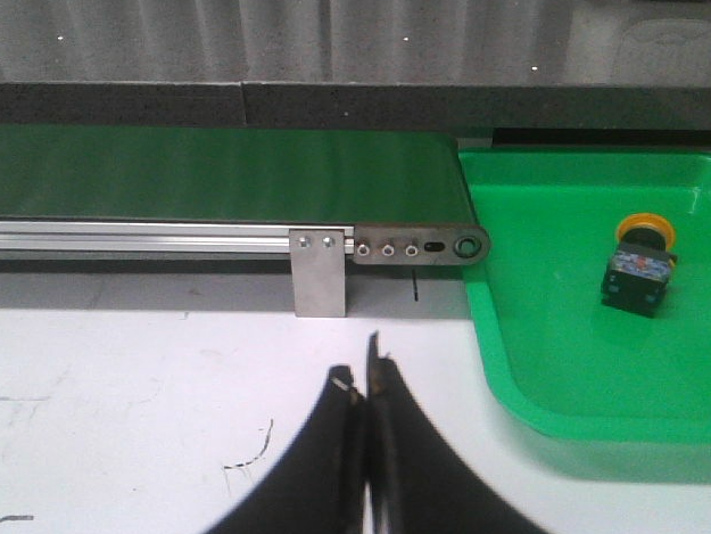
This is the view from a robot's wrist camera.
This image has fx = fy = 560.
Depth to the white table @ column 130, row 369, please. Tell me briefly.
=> Around 334 mm.
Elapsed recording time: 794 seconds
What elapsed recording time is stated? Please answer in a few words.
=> 794 seconds
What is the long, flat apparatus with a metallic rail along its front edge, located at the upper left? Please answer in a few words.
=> A conveyor belt
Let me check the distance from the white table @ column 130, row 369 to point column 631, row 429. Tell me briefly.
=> approx 269 mm
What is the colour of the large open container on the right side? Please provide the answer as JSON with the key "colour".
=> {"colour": "green"}
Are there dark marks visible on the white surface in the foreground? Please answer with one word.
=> Yes
